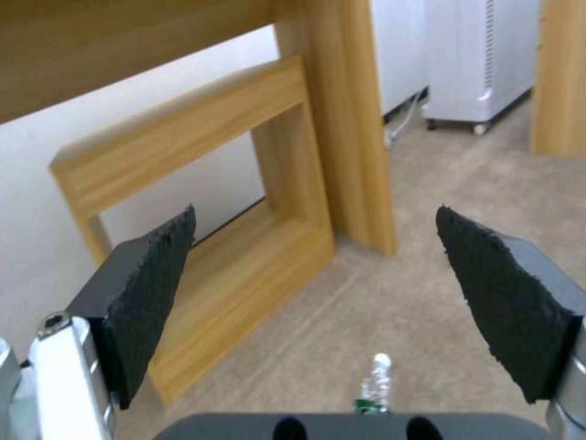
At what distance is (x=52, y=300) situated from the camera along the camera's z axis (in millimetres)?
956

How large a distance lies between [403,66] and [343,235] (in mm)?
1155

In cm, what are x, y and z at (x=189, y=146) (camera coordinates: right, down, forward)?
(-22.2, -10.7, 64.0)

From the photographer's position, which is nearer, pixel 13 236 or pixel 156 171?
pixel 156 171

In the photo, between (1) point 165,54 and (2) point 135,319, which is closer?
(2) point 135,319

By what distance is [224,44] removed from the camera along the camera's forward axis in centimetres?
113.1

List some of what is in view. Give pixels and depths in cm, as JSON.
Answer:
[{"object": "bottle", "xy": [376, 382], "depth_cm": 54.1}]

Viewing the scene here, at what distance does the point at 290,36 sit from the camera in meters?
0.859

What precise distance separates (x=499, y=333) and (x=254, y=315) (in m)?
0.750

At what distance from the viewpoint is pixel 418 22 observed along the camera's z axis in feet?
5.852

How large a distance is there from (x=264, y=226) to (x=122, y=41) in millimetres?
558

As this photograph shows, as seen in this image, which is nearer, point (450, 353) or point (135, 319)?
point (135, 319)

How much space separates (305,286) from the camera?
874 mm

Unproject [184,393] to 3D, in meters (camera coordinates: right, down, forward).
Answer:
(-0.262, 0.327, 0.717)

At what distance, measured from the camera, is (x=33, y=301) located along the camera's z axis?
92.9 cm

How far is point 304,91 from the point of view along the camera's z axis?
30.52 inches

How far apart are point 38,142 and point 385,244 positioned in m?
1.037

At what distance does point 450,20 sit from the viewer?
3.911ft
